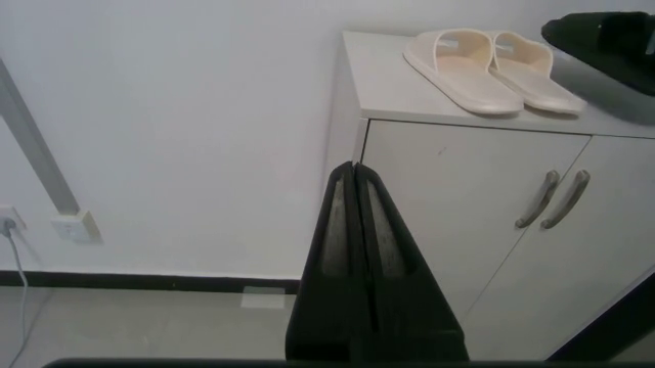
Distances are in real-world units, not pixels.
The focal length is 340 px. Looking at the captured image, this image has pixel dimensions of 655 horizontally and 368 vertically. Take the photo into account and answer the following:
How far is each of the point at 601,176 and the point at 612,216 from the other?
9.7 cm

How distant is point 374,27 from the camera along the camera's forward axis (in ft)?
1.917

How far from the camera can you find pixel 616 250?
1.742 ft

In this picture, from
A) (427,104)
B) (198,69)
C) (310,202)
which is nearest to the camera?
(427,104)

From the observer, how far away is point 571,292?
60.5cm

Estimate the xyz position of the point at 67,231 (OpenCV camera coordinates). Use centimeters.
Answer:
(-64.1, 10.7, 81.3)

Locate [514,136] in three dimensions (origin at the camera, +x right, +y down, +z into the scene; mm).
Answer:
(216, -60, 378)

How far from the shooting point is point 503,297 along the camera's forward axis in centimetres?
60.4

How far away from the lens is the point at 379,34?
58.3 cm

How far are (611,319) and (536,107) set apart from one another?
0.615m

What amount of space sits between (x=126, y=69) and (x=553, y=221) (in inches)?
29.48

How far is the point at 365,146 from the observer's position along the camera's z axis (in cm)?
36.7

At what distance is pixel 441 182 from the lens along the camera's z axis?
1.350 feet

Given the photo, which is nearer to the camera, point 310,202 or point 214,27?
point 214,27

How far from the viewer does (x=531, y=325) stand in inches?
27.04

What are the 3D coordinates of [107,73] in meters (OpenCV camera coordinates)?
(-0.402, -0.213, 0.606)

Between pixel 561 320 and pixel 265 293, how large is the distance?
2.517 ft

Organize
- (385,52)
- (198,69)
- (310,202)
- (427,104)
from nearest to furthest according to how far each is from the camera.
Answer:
1. (427,104)
2. (385,52)
3. (198,69)
4. (310,202)

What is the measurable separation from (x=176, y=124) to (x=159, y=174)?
14.4cm

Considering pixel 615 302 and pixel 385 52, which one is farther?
pixel 615 302

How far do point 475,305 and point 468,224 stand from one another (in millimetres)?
239

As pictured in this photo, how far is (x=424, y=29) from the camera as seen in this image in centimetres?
59.3
